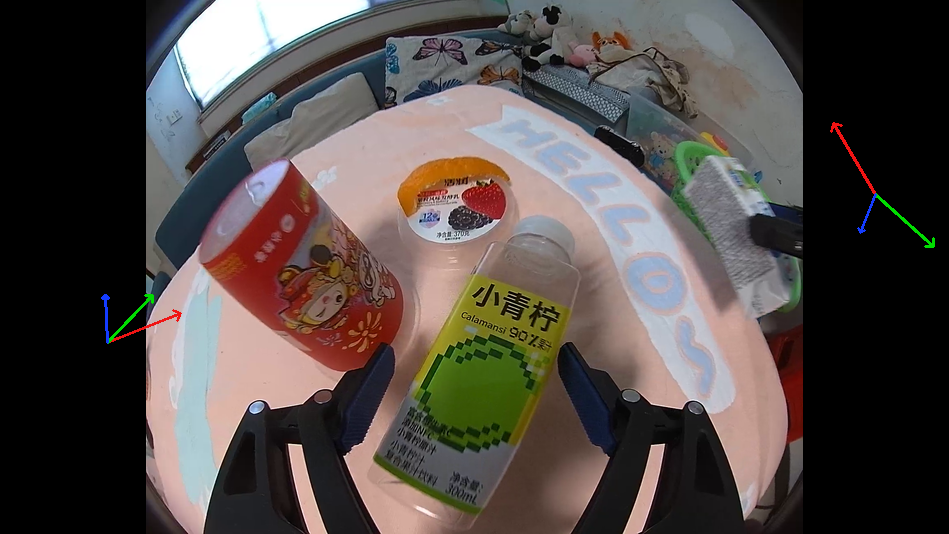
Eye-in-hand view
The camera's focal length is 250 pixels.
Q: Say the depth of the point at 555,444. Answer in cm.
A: About 11.4 cm.
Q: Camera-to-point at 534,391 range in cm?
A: About 9.3 cm.
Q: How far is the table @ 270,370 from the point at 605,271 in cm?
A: About 27.4 cm.
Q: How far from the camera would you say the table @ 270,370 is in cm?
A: About 14.8 cm.
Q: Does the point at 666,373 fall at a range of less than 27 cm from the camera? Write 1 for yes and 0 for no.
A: 1
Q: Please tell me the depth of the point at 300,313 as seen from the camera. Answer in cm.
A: About 8.6 cm.
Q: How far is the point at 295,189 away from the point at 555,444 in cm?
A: About 17.3 cm.
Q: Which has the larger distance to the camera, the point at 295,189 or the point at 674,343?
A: The point at 674,343.
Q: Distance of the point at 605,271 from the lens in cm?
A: About 16.3 cm.
